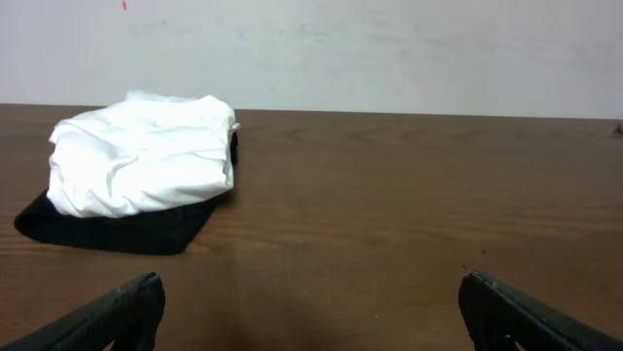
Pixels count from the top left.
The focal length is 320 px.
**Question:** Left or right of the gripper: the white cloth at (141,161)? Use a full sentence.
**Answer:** From the hand's current position, the white cloth at (141,161) is to the left.

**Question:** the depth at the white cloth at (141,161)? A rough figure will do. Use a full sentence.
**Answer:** The white cloth at (141,161) lies at roughly 31 centimeters from the camera.

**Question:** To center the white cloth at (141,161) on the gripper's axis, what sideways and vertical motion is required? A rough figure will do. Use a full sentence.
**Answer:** In the gripper's frame, pointing the fingers straight at the white cloth at (141,161) calls for a shift of 17 centimeters left and 5 centimeters down.

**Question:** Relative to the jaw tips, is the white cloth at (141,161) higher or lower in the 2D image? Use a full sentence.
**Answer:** The white cloth at (141,161) is higher in the 2D image.

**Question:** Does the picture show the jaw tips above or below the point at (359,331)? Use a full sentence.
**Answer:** In the picture, the jaw tips are above the point at (359,331).

